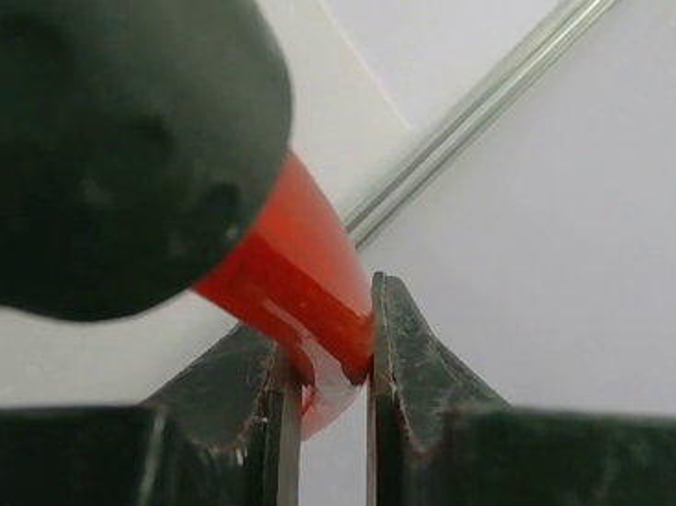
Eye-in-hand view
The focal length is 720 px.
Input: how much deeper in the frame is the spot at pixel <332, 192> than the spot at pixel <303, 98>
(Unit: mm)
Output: 105 millimetres
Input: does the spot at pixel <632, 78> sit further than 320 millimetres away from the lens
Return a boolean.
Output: True
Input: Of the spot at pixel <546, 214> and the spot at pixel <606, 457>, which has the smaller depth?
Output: The spot at pixel <606, 457>
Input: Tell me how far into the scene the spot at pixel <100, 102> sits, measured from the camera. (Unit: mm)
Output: 46 millimetres
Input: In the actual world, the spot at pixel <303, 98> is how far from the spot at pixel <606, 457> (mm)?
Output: 645 millimetres
